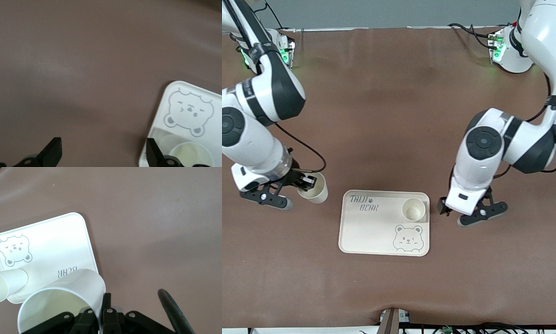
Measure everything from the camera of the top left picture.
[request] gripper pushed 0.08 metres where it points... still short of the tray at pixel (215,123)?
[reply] yes
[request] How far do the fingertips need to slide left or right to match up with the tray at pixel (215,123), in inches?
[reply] Probably 9.4 inches to the right.
